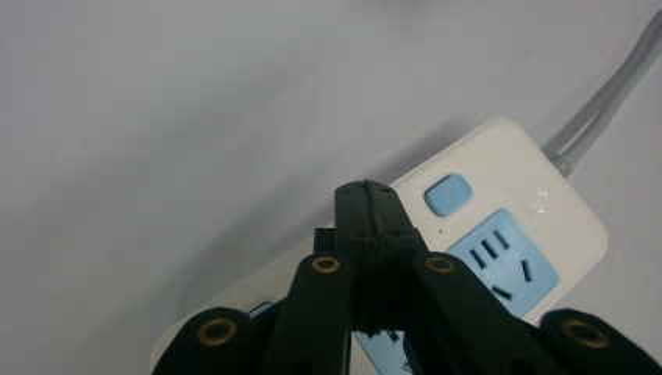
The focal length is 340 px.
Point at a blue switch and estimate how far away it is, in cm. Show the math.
Position in the image: (447, 192)
Edges: (440, 182), (457, 208)
Span in the image = √((457 − 440)² + (208 − 182)²) = 31 px
Actual span ≈ 1.2 cm
Depth = focal length × actual span / span in the image = 340 × 1.2 / 31 = 13.2 cm
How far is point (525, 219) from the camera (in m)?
0.13
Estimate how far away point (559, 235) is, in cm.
13.1
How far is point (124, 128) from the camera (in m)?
0.15
